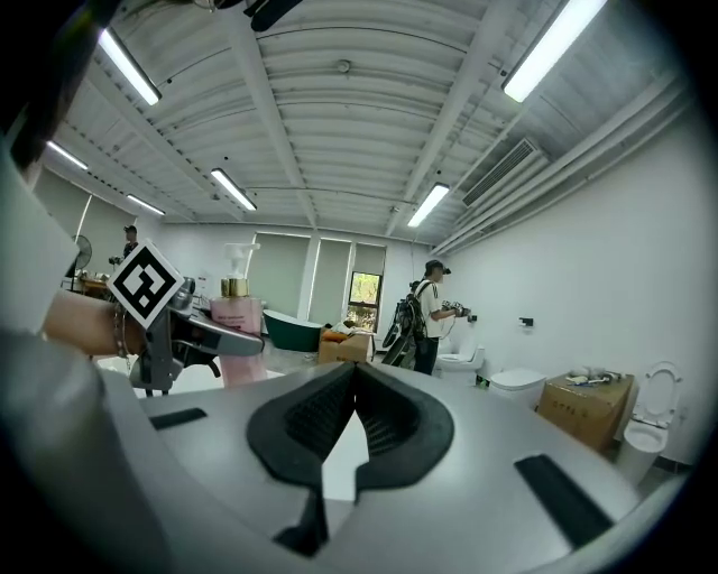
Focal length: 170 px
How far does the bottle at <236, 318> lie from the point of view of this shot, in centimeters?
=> Somewhere near 16.4 cm.
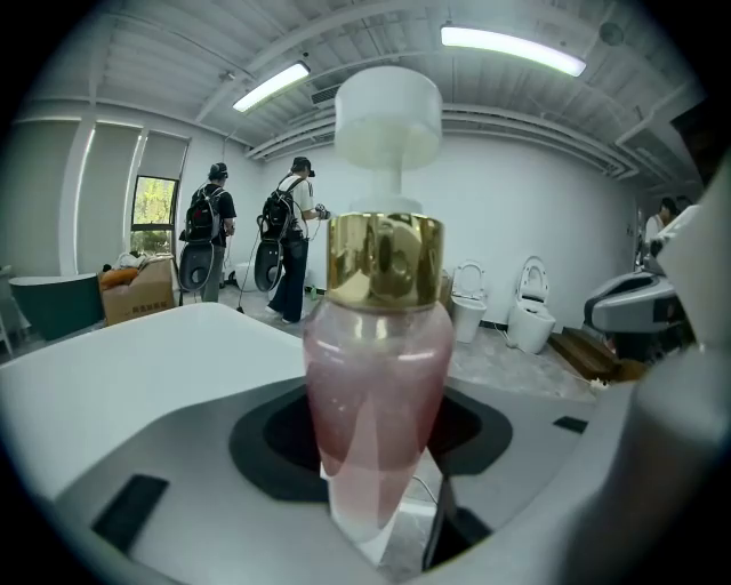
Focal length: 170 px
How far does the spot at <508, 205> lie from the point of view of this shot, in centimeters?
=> Somewhere near 160.5 cm.
